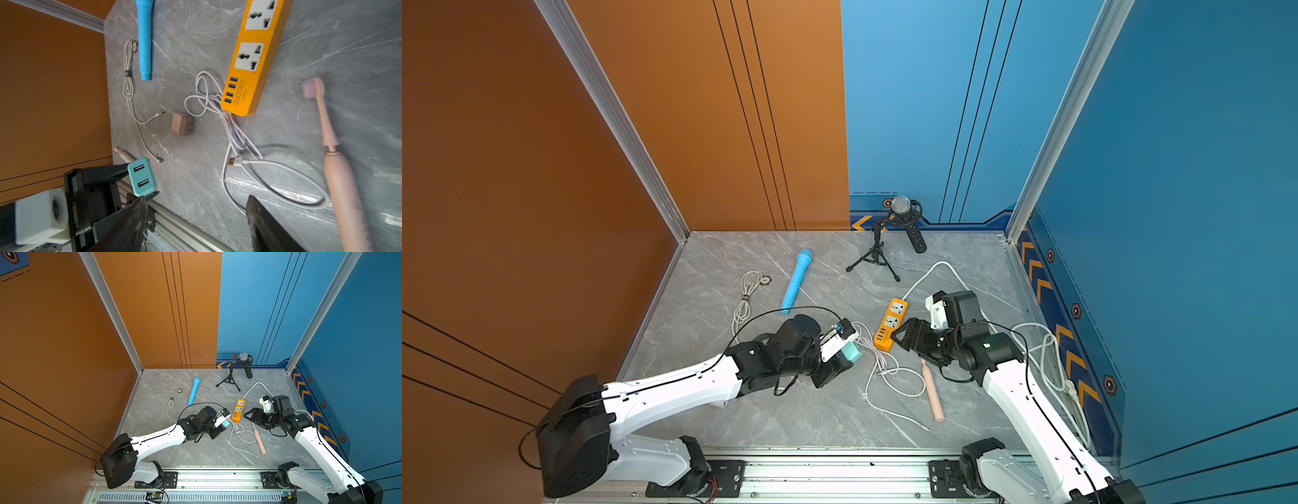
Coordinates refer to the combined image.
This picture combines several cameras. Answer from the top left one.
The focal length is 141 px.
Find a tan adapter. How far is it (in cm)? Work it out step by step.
Location: (181, 123)
Edges: (171, 123), (193, 126)
Span in pixels = √((193 − 171)² + (126 − 123)²) = 22 px
True span ≈ 5.1 cm
Distance = focal length × true span ÷ span in pixels = 141 × 5.1 ÷ 22 = 32.7 cm
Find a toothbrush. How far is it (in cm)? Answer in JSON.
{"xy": [332, 166], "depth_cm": 15.6}
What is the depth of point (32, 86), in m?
0.549
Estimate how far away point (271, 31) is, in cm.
17.9
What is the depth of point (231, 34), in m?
0.248
